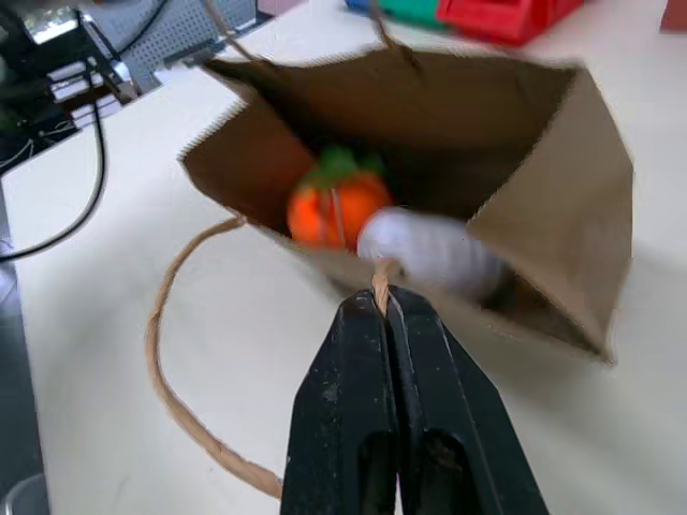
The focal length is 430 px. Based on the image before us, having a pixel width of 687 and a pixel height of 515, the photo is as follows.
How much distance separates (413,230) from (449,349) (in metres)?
0.147

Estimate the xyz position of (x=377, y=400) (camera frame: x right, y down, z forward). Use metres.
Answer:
(0.006, 0.021, 0.061)

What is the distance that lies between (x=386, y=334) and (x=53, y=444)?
32.1 cm

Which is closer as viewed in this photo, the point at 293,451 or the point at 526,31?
the point at 293,451

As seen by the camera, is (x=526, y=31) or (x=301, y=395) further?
(x=526, y=31)

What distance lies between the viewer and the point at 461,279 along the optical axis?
20.9 centimetres

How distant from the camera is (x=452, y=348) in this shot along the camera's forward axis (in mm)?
71

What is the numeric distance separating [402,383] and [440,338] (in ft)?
0.037

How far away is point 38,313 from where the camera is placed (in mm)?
380

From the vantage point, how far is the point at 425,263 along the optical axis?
20.8cm

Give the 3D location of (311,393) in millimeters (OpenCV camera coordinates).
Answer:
(-4, 21, 64)

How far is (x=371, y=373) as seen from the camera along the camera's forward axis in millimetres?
65

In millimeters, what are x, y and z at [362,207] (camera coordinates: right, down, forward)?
(14, -28, 242)

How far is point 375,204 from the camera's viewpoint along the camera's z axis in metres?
0.245

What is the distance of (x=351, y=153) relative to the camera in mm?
261

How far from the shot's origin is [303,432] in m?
0.059

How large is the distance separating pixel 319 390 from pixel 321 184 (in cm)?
19.5

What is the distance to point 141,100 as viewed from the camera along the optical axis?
586 millimetres
